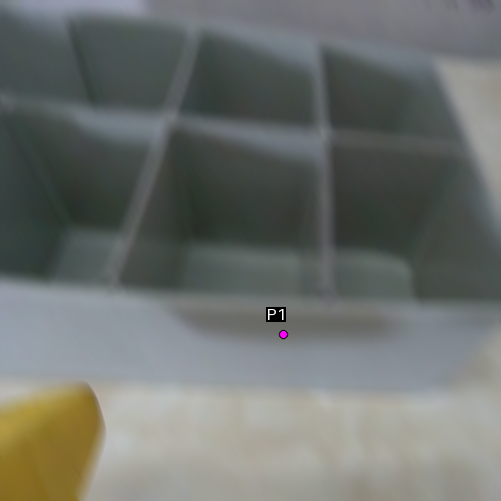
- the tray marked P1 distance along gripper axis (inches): 1.4
